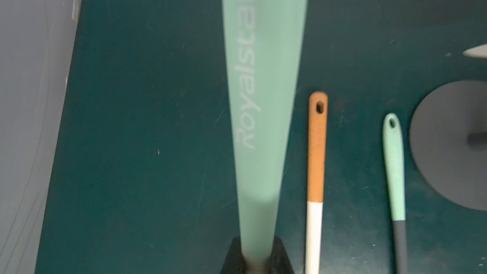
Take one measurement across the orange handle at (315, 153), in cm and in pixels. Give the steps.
Actual span ≈ 12.3 cm
Opposite edges: (313, 201), (318, 92)
Span in the image = √((318 − 313)² + (201 − 92)²) = 109 px
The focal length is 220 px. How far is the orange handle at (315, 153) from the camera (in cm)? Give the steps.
Depth = focal length × actual span ÷ span in the image = 220 × 12.3 ÷ 109 = 24.8 cm
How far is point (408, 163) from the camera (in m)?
0.252
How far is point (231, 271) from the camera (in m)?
0.073
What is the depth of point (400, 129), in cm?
26.0
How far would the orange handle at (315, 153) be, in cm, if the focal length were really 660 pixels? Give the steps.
Depth = focal length × actual span ÷ span in the image = 660 × 12.3 ÷ 109 = 74.5 cm
